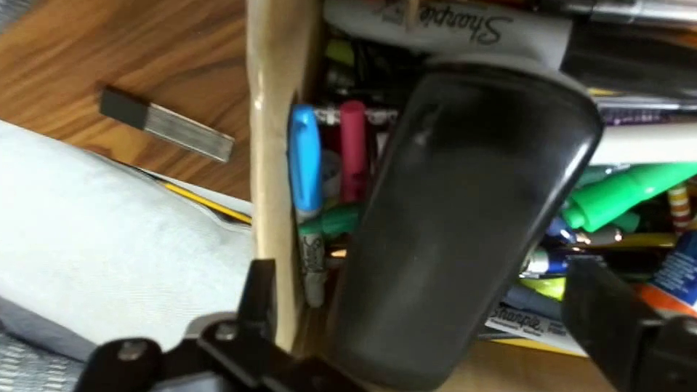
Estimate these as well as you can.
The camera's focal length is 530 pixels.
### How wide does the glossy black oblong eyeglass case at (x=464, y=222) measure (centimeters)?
5.5cm

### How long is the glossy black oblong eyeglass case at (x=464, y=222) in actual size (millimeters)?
133mm

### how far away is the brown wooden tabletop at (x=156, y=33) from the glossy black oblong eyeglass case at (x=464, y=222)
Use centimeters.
17.3cm

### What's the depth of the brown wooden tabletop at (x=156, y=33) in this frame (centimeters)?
25.4cm

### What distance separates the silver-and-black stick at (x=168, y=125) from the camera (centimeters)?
27.8cm

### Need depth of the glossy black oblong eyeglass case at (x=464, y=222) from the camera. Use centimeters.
17.6cm

